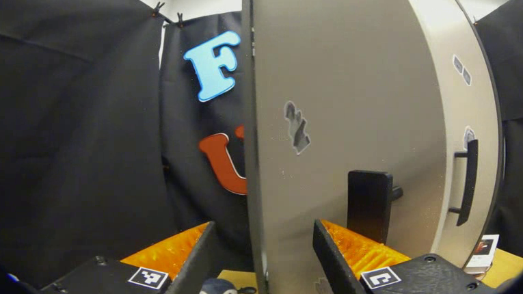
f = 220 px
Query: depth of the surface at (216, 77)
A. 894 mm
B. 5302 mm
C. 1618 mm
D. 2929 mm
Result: A. 894 mm
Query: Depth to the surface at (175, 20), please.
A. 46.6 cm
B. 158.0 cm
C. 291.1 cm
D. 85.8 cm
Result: D. 85.8 cm
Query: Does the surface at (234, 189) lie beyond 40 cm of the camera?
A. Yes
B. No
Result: A. Yes
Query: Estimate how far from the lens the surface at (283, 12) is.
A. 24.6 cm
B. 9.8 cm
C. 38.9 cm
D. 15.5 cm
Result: A. 24.6 cm
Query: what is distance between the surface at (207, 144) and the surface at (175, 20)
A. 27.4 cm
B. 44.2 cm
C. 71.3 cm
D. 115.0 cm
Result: C. 71.3 cm
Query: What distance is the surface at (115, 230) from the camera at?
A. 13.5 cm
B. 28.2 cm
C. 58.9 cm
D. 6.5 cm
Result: C. 58.9 cm
